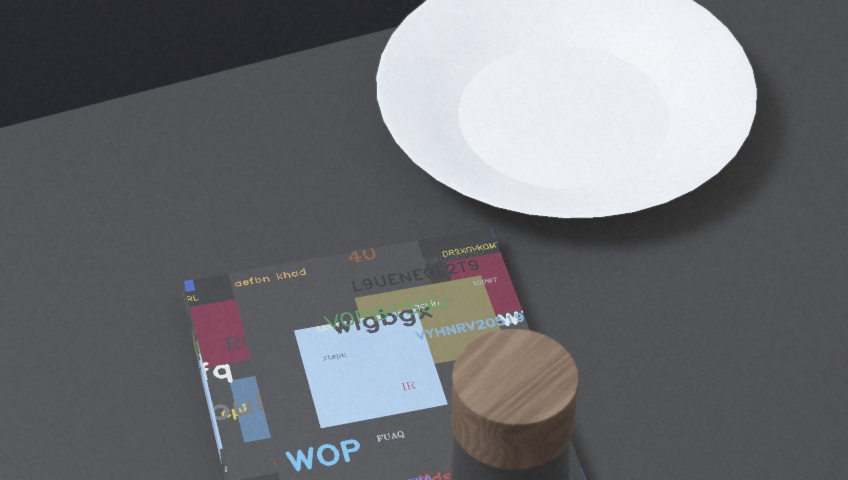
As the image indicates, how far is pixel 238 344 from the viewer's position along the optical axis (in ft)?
3.00

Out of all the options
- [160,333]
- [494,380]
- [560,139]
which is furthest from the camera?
[560,139]

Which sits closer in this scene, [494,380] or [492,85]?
[494,380]

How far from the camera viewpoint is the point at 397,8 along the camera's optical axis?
129.4 cm

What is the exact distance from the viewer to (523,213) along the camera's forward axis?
98.6cm

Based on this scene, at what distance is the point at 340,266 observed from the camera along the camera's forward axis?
947 millimetres

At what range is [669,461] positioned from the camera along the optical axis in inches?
34.91

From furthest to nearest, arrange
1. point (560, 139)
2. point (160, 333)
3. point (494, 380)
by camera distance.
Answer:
point (560, 139)
point (160, 333)
point (494, 380)

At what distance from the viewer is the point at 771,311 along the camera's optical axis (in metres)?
0.94

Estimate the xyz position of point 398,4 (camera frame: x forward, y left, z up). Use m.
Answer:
(1.293, 0.015, 0.139)

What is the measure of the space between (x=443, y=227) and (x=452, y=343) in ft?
0.26

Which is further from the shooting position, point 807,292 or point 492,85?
point 492,85

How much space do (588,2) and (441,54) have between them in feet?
0.26

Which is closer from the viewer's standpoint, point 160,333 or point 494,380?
point 494,380

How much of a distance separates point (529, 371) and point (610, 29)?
55.8 cm

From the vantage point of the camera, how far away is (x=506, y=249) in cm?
97.0

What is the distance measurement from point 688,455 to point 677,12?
0.26 meters

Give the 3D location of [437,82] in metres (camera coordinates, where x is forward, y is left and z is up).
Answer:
(1.033, -0.006, 0.074)

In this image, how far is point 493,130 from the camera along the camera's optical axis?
3.339 feet

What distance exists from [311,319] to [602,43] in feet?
0.75

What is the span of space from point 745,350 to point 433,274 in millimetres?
137

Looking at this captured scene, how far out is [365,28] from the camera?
129.6 cm

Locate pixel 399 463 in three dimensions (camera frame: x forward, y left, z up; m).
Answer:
(0.871, 0.010, -0.089)
